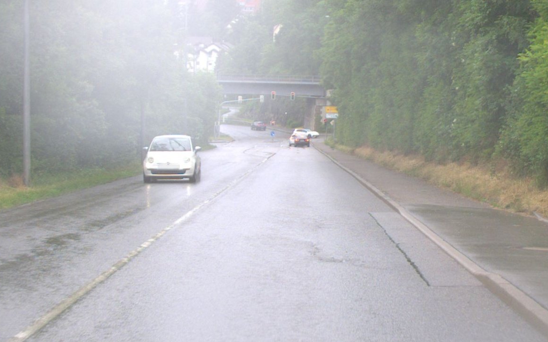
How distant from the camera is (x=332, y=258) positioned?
62.1 ft

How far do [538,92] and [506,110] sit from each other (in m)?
7.51

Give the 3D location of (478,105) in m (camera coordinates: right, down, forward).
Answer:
(5.85, -1.87, 46.12)

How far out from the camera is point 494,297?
14622mm

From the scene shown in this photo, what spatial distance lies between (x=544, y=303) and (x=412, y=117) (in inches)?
2528

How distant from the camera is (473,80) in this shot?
46308mm

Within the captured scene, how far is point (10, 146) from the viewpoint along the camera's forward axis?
42279 millimetres

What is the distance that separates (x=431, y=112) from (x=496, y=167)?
23097 millimetres

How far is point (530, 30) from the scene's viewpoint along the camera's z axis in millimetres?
36110

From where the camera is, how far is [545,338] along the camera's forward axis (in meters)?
11.8

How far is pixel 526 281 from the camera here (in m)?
15.0

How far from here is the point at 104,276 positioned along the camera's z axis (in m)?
16.5

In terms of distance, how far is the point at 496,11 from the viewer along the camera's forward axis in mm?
40216

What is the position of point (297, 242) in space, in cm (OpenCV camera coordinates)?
(32, 95, 2142)

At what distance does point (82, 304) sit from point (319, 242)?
7.68m

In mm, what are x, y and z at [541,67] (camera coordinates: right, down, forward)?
(5655, -2185, 33970)

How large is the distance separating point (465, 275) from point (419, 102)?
52785 millimetres
